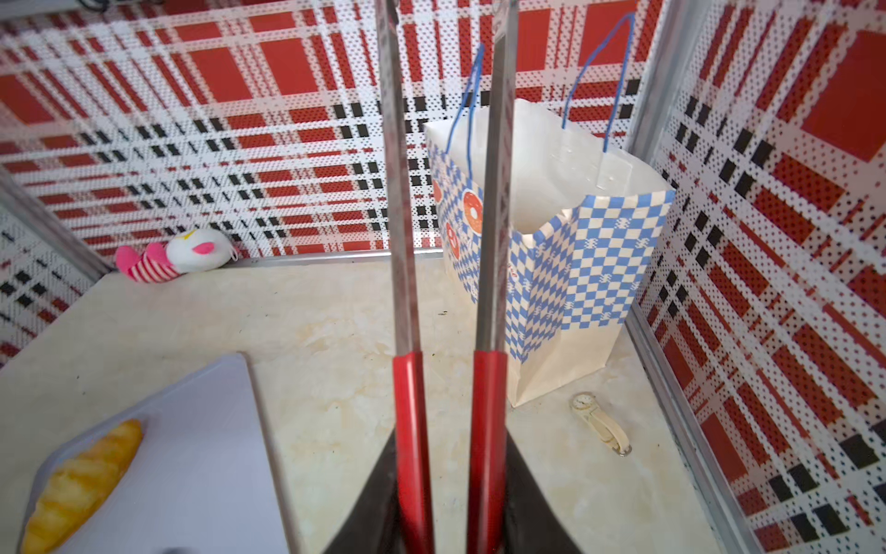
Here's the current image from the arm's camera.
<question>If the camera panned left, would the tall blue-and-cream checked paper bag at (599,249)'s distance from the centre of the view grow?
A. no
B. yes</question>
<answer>B</answer>
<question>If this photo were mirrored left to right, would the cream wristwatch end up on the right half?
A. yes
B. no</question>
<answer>B</answer>
